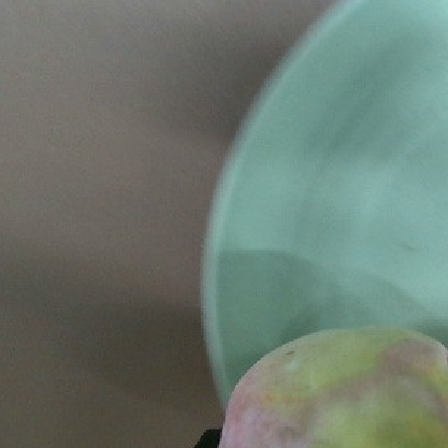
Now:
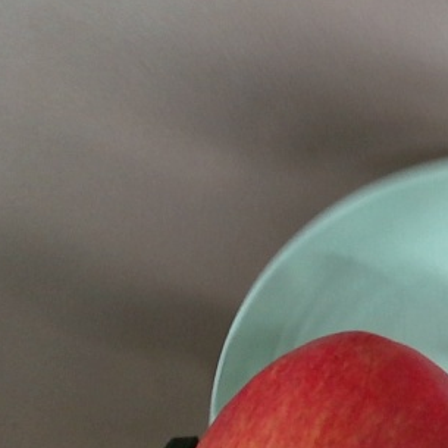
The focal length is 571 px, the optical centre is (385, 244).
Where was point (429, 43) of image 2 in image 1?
out of view
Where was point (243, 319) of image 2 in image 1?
[241, 177]
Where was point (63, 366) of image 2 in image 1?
[40, 271]
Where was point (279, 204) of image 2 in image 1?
[279, 29]
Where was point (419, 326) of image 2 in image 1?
out of view
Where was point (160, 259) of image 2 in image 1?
[138, 121]
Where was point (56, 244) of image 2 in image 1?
[13, 117]
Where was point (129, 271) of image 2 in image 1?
[103, 141]
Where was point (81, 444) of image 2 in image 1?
[71, 365]
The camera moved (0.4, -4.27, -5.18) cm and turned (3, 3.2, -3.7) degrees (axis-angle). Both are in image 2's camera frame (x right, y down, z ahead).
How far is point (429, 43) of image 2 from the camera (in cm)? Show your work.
In image 1: out of view, so can't triangulate
Estimated depth: about 20.4 cm
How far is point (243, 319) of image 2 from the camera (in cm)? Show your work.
In image 1: (241, 177)
Lens distortion: small
Corrected for the turn = (241, 177) rotated by (-3, -3.2, 3.7) degrees = (211, 196)
Parallax in y = 196 - 319 = -123 px
Pixels from centre = 196 - 244 = -48 px
Depth = (focal length * move down - pixels from centre * move ahead) / parallax = (571 * (-4.27) - (-48) * (-5.18)) / (-123) = (-2438.17 - 248.64) / (-123) = -2686.81 / (-123) = 21.8 cm
